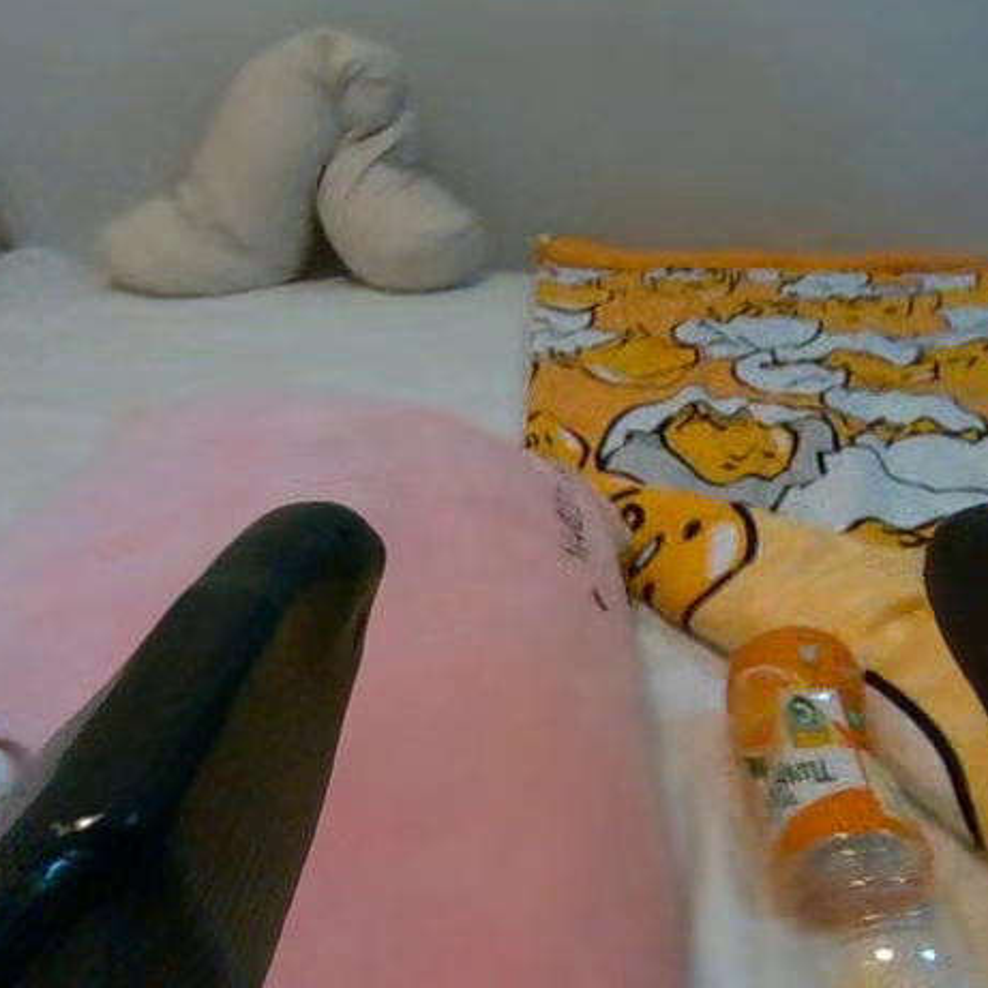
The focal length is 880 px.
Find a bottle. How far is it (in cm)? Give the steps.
Location: (851, 858)
Edges: (766, 837), (898, 798)
Size in pixels = sqrt((898 - 766)^2 + (837 - 798)^2) = 138 px
True size: about 4.7 cm
Depth = focal length * true size / size in pixels = 880 * 4.7 / 138 = 30.0 cm
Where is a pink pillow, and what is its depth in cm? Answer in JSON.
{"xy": [489, 849], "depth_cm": 18.8}
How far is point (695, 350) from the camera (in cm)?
86.2
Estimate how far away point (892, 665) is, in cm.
35.6
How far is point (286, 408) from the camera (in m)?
0.355
